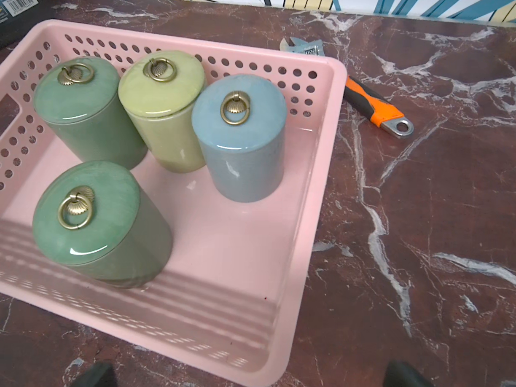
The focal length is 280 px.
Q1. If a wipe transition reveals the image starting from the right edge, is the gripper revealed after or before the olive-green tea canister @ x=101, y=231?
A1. before

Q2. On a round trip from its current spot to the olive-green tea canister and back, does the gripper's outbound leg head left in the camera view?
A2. yes

